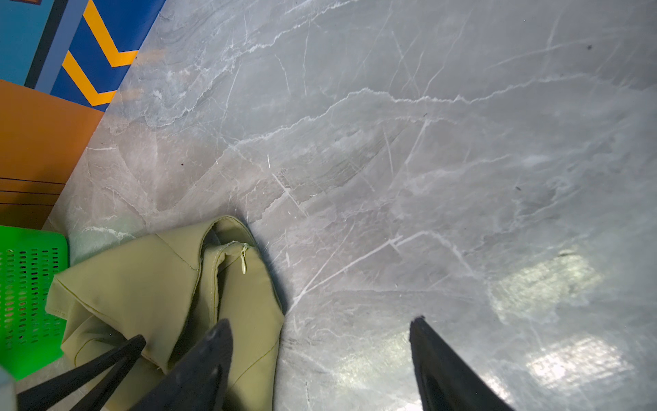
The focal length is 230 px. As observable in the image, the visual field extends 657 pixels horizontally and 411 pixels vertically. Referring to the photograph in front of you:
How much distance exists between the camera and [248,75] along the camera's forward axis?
0.23 metres

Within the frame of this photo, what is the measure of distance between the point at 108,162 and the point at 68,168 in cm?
20.5

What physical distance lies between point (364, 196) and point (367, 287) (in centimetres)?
6.0

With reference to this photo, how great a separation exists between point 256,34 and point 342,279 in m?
0.23

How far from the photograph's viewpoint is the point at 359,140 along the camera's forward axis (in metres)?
0.17

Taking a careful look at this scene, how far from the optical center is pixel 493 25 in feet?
0.45

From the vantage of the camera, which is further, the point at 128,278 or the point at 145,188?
the point at 145,188

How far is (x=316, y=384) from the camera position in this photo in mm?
175

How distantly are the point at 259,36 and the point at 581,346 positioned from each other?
30.7 centimetres

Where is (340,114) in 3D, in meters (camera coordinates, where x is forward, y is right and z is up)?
(0.179, 0.016, 0.061)

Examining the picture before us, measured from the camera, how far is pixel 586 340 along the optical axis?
4.35 inches

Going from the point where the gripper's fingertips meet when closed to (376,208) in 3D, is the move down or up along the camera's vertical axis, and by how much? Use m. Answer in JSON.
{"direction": "up", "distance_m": 0.044}

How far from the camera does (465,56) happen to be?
14.2 centimetres

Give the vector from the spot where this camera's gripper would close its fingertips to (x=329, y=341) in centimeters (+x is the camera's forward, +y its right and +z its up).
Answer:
(7.7, 0.8, -4.9)

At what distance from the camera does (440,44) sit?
14.9 centimetres

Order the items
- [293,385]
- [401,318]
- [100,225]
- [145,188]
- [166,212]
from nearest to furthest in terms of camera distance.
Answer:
1. [401,318]
2. [293,385]
3. [166,212]
4. [145,188]
5. [100,225]

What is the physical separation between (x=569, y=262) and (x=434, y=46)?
13.8 cm

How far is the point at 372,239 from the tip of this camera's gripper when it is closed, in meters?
0.08

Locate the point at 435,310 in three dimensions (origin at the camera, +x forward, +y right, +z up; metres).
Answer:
(0.141, 0.070, -0.064)

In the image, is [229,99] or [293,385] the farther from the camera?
[229,99]

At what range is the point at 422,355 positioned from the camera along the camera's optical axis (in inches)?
3.32

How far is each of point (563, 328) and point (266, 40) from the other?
0.29 metres

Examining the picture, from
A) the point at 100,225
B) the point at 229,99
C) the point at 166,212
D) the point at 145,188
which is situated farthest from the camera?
the point at 100,225

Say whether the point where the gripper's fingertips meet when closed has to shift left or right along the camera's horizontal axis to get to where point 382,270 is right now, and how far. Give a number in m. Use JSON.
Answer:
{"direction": "right", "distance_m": 0.043}

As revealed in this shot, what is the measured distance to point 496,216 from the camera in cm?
13.0

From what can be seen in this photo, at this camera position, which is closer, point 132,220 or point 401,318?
point 401,318

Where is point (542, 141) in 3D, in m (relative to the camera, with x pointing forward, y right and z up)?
(0.122, 0.118, 0.028)
